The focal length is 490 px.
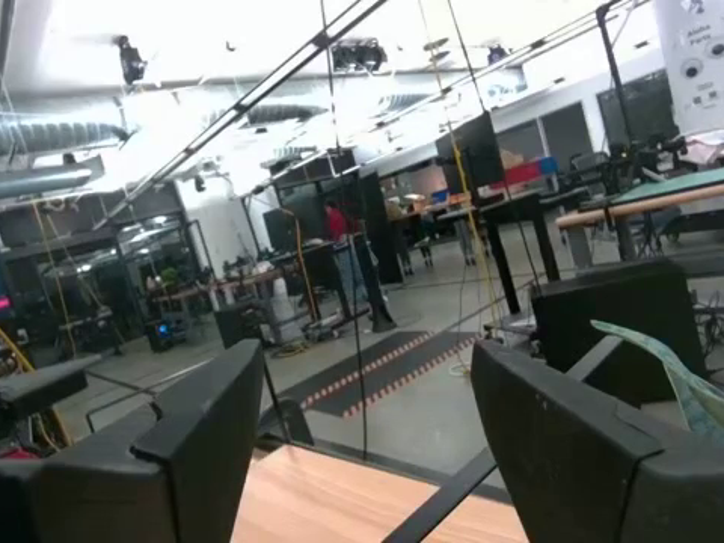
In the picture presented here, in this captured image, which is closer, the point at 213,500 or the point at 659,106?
the point at 213,500

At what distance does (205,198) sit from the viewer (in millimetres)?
4934

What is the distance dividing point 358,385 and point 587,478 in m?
3.377

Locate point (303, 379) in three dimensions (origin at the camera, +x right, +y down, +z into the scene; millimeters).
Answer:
(-460, 843, 3787)

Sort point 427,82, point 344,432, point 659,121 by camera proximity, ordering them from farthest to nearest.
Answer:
point 427,82 → point 659,121 → point 344,432

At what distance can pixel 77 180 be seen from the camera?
4662mm

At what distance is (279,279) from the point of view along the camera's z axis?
478.4 cm

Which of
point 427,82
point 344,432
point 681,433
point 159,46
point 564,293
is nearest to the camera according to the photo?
point 681,433

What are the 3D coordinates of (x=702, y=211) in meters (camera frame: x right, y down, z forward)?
(2.052, -0.360, 3.081)

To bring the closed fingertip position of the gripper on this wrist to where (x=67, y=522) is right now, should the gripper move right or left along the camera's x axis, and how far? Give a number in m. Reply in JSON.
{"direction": "left", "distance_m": 0.027}

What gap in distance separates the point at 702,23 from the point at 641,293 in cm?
165.6

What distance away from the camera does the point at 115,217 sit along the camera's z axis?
4884 millimetres

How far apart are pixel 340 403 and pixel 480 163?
1.692 m

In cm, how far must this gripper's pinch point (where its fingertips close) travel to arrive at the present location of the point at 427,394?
281.5

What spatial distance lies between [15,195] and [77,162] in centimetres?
64.4

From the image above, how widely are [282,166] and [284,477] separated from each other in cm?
466.4

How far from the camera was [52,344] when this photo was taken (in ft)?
14.712

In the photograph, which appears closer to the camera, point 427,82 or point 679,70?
point 679,70

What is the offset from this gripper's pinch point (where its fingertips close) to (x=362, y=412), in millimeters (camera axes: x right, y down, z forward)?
(-3, 800, 2724)

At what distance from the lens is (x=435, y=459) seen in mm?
2108

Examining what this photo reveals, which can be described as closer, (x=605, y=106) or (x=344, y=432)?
(x=344, y=432)

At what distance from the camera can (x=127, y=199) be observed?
4890 mm

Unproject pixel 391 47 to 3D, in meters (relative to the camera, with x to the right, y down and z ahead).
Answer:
(0.270, -2.120, 4.642)

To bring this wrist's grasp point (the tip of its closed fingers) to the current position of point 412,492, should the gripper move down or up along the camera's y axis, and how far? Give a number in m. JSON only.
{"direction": "down", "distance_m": 0.171}

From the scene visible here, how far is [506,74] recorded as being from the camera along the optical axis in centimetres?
450.9

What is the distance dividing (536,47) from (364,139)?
5.544 ft

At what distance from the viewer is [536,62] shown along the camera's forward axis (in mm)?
4419
